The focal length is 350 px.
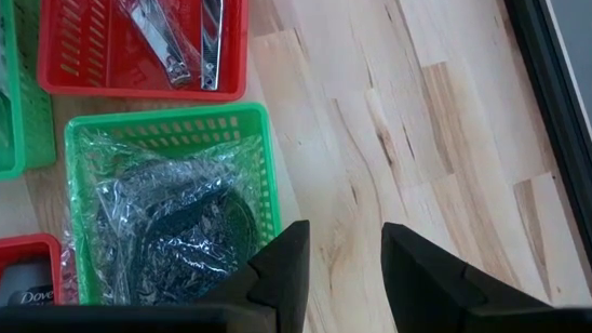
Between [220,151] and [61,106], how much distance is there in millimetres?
134

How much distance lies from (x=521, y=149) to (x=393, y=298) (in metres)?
0.267

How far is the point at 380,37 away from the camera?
286 millimetres

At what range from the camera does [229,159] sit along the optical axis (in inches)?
8.38

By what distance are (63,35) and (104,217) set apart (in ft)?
0.373

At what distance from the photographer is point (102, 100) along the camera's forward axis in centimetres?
26.0

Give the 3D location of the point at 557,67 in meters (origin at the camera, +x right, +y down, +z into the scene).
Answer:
(0.224, -0.085, 0.288)

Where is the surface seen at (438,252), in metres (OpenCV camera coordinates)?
(0.033, 0.020, 0.080)

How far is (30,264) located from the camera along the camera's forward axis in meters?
0.223

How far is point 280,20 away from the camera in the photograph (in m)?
0.279

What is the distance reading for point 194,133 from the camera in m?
0.224

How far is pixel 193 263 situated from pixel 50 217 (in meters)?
0.120

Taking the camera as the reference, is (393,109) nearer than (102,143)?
No

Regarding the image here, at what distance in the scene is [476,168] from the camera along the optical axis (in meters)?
0.286

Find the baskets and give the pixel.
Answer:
[188,210]

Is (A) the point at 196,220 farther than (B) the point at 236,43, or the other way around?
(B) the point at 236,43

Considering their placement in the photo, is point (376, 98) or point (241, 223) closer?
point (241, 223)

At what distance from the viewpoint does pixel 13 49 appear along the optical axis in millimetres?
200
